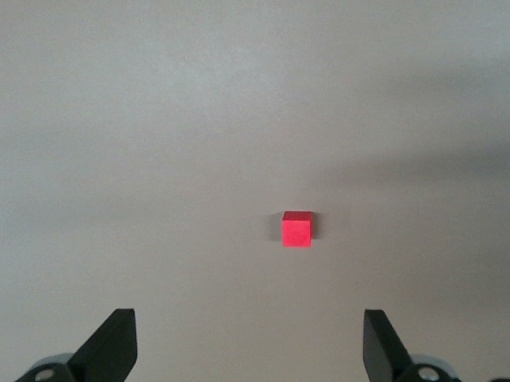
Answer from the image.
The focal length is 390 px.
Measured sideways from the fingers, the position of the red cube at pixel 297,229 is 3.6 centimetres right.
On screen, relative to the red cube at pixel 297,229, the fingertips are lower.
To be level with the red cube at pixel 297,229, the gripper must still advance 29.7 centimetres.
